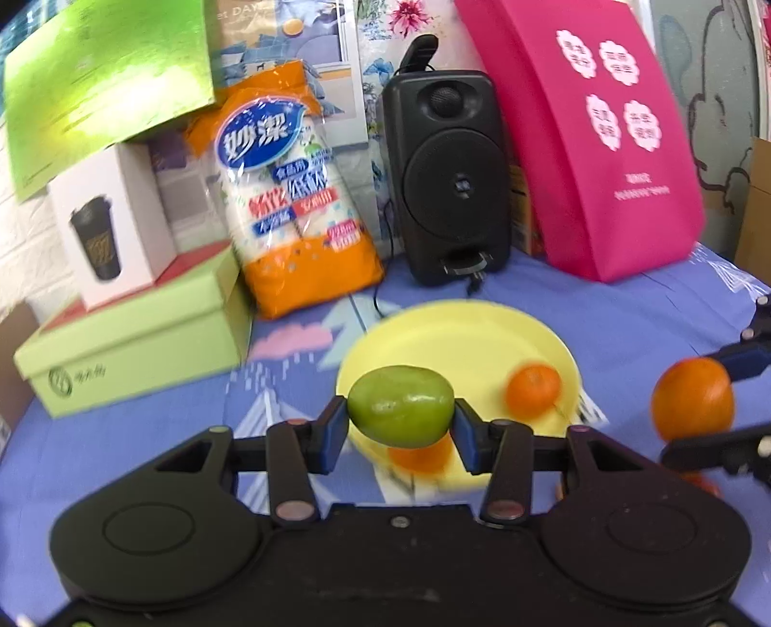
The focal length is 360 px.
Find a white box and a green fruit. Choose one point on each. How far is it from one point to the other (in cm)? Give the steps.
White box: at (113, 227), depth ~ 25.7 cm
Green fruit: at (400, 405), depth ~ 13.5 cm
Difference across the image ~ 30.0 cm
Depth difference = 25.7 - 13.5 = 12.2 cm
Total distance = sqrt(difference across the image**2 + depth difference**2) = sqrt(30.0**2 + 12.2**2) = 32.4 cm
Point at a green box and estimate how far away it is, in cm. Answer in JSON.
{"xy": [188, 327], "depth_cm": 27.8}
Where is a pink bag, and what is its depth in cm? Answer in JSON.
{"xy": [587, 103], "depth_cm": 31.4}
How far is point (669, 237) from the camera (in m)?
0.371
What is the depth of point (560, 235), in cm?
35.2
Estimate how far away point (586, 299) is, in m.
0.338
